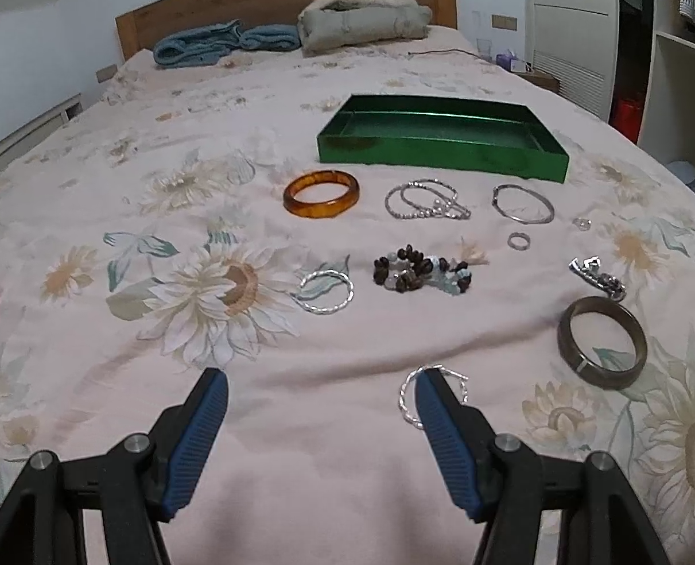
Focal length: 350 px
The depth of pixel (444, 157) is 36.9 centimeters.
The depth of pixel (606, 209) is 30.3 centimeters.
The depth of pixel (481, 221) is 29.9 centimeters.
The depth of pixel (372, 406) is 18.5 centimeters.
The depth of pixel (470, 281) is 24.5 centimeters.
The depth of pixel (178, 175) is 41.5 centimeters.
